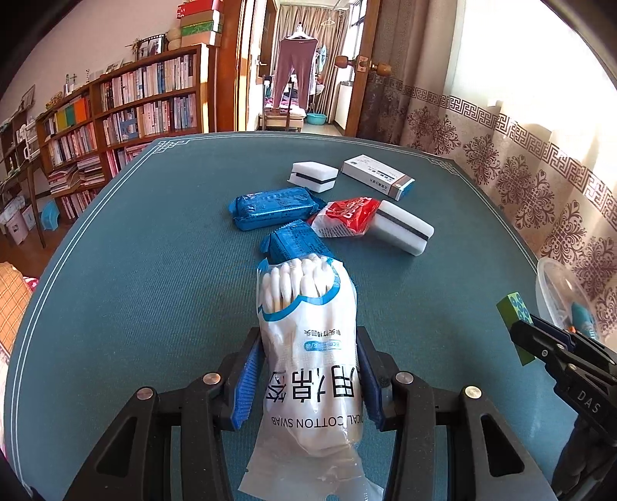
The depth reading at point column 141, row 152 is 368 millimetres.
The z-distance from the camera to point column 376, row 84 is 748 millimetres.
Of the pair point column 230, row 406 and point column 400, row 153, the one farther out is point column 400, row 153.
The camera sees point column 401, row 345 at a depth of 172 millimetres.
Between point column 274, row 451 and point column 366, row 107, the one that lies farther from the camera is point column 366, row 107.
